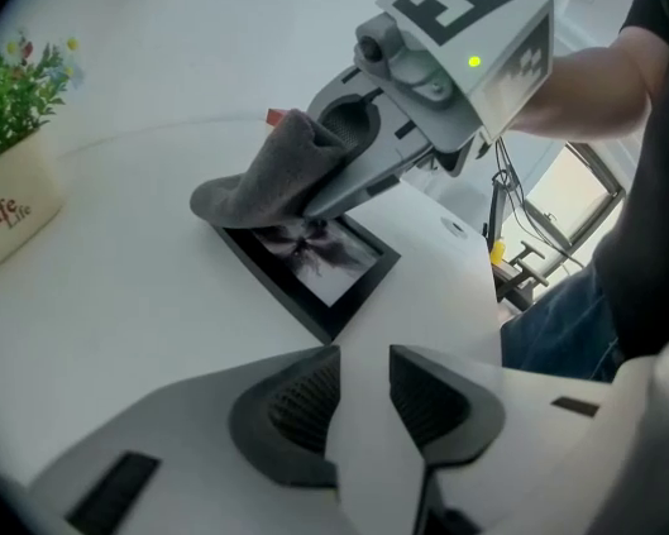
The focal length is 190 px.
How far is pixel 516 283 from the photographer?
85.2 centimetres

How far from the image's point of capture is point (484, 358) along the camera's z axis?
13.9 cm

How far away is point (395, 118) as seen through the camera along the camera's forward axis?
4.03 inches

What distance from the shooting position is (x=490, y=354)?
0.144m

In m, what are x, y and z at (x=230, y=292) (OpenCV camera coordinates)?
(-0.067, 0.016, 0.117)

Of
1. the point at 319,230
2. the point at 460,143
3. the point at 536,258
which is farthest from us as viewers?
the point at 536,258

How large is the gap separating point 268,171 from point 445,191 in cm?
171.8

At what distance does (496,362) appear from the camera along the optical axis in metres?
0.139

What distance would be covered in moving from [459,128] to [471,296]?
190 millimetres

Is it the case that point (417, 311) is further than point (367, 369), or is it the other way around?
point (417, 311)

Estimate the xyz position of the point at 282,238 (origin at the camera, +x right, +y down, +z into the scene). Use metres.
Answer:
(-0.043, -0.023, 0.155)

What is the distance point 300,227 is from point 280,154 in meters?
0.075

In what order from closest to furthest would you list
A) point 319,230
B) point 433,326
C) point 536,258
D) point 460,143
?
1. point 460,143
2. point 433,326
3. point 319,230
4. point 536,258

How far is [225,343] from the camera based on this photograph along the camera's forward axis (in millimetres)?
97

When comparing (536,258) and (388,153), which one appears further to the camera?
(536,258)

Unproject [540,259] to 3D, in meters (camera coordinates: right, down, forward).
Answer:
(2.167, -0.049, 1.330)

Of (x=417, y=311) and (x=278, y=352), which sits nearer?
(x=278, y=352)

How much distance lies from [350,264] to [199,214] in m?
0.130

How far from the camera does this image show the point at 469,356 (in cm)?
13.7

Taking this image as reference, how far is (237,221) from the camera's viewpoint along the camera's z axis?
12.6 cm

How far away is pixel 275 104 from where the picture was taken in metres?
0.388

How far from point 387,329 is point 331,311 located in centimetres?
4.7

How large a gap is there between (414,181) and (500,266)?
3.146 ft
